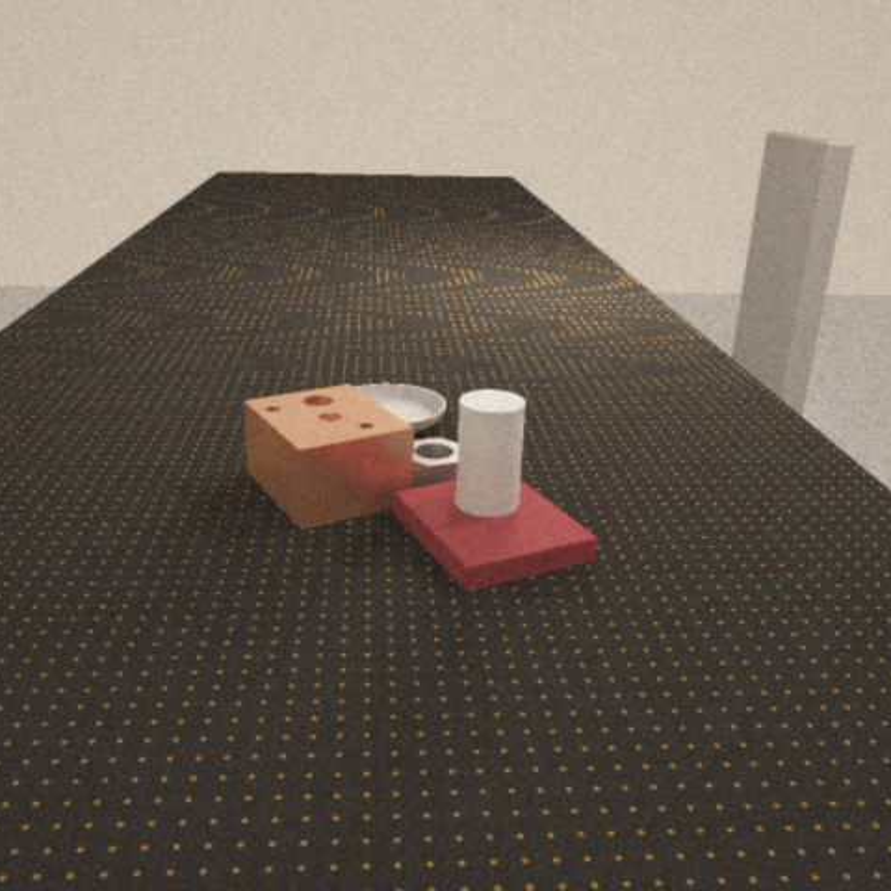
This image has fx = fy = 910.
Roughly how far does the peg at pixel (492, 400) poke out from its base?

60 mm.

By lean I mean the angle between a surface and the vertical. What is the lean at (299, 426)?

90 deg.

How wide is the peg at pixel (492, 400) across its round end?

35 mm.

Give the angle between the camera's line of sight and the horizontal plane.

23 deg.

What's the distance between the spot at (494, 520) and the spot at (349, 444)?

89 mm.

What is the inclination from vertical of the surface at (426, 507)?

89 deg.

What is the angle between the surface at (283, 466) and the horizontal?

90 deg.

